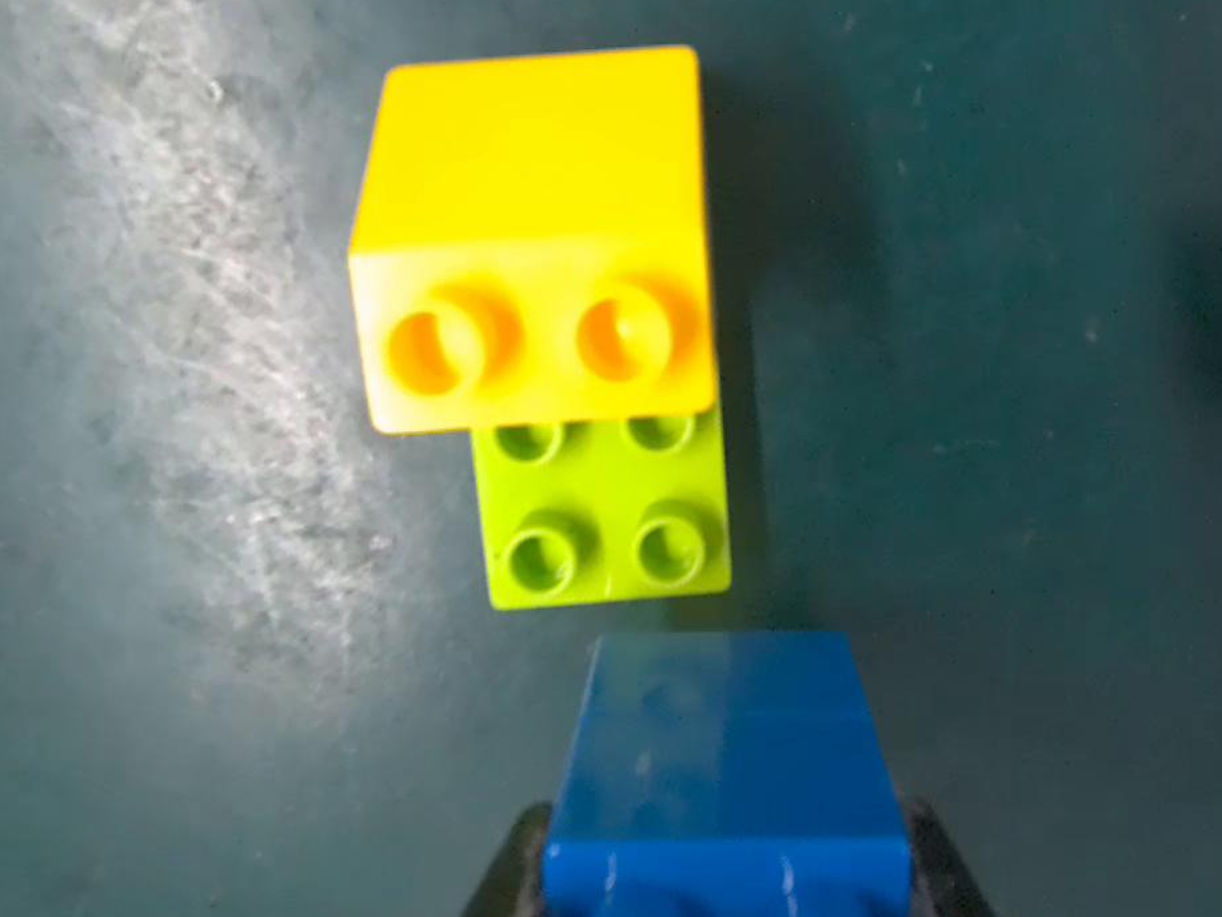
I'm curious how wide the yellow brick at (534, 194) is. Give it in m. Roughly 0.031 metres.
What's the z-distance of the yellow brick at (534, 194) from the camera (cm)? It's about 8.4 centimetres away.
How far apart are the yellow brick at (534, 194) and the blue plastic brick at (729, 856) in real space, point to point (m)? approx 0.058 metres
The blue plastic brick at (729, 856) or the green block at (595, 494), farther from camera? I'd go with the green block.
